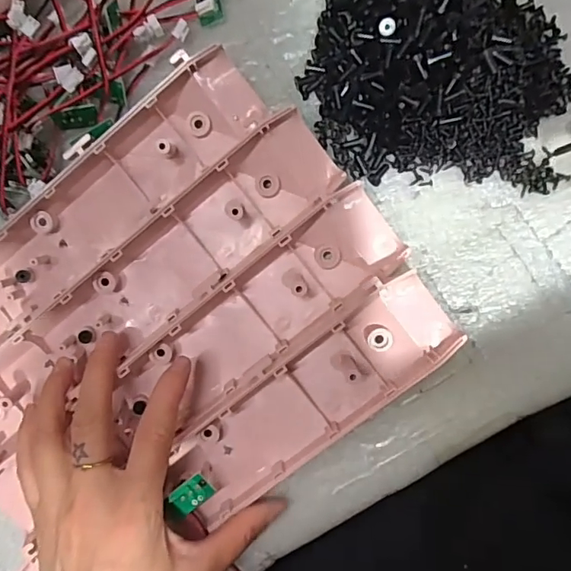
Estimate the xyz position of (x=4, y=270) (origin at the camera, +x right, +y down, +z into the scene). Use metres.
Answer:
(-0.171, -0.009, 0.294)

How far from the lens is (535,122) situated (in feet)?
0.875

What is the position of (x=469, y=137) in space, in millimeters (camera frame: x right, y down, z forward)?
(92, -74, 265)

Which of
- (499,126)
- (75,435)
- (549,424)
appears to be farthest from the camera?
(549,424)

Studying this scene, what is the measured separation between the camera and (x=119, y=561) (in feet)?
0.729

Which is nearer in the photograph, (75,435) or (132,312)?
(75,435)

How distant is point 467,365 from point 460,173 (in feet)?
0.331

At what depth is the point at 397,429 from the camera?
271 mm

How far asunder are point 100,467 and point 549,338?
23.5 cm

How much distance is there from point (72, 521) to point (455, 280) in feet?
0.741

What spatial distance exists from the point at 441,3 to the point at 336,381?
195mm

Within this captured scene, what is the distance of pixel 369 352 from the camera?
27.1 centimetres

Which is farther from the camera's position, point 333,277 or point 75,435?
point 333,277

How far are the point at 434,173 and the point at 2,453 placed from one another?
0.293 m

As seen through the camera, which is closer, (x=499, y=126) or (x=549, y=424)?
(x=499, y=126)

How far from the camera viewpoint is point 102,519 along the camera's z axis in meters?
0.226

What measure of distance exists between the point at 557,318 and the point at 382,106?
0.140 metres

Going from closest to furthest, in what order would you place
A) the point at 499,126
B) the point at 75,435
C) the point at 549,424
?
the point at 75,435 → the point at 499,126 → the point at 549,424

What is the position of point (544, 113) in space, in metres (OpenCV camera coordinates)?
(0.129, -0.085, 0.266)

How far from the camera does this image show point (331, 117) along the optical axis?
0.278 metres

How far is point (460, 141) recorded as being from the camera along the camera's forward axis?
10.47 inches

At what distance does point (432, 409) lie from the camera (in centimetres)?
27.1

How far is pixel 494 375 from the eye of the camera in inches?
10.56
